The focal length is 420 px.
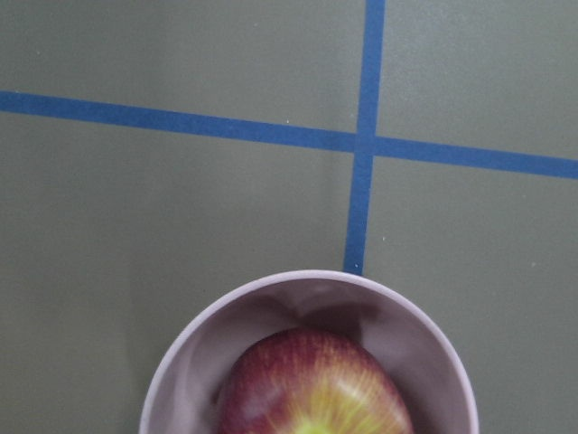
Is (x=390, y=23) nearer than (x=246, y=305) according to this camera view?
No

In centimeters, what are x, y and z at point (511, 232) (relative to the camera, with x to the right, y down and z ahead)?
(11.4, 0.7, 21.5)

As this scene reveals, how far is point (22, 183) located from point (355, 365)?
17.4 centimetres

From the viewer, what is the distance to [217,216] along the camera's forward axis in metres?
0.20

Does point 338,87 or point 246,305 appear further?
point 338,87

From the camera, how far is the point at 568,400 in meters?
0.21

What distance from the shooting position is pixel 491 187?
0.705 feet

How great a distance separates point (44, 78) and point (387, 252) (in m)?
0.19

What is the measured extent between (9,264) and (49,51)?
0.343 ft

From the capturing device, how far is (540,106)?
8.57 inches

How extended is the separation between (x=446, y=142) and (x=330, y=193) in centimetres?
6.6

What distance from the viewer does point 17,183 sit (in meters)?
0.20

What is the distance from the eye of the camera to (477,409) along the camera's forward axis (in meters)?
0.21

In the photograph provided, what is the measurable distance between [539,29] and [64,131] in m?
0.25

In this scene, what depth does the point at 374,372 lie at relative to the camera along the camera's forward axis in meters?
0.17

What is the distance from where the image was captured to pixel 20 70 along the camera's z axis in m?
0.20

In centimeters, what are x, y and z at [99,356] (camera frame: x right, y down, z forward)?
(-9.0, 6.6, 19.9)

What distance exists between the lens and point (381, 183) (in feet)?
0.69

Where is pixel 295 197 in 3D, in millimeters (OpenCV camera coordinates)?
(3, -11, 208)

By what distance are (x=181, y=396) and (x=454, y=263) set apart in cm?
14.3
